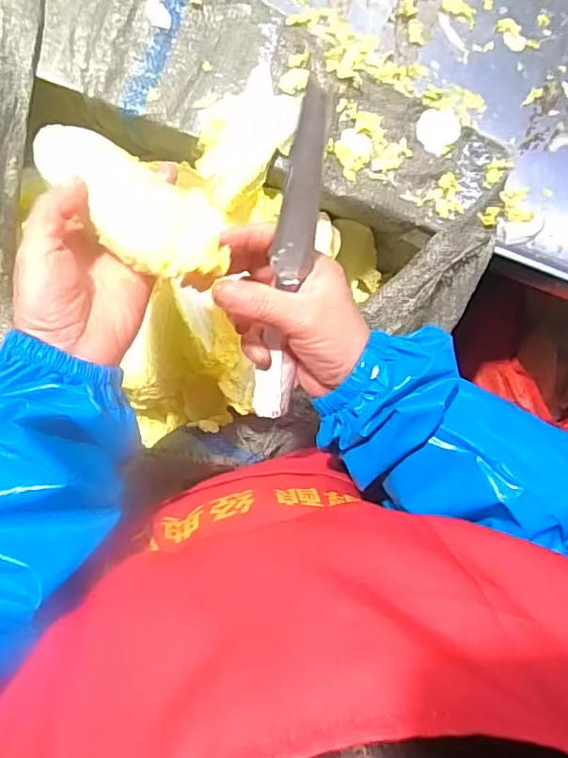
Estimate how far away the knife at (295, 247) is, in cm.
36.2
